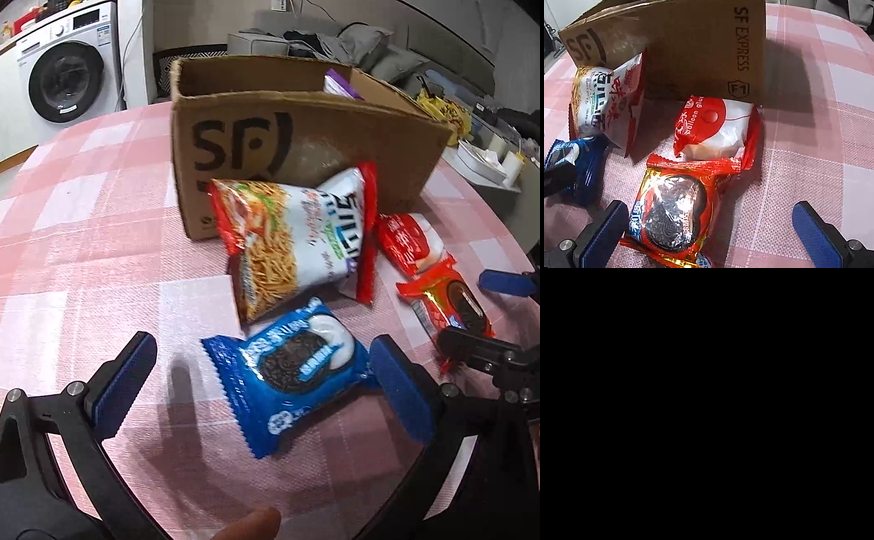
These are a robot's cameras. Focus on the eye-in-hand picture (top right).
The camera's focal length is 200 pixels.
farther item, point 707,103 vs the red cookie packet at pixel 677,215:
point 707,103
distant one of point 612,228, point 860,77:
point 860,77
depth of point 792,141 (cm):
17.9
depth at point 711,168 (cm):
14.4
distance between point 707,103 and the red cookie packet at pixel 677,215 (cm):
10.4
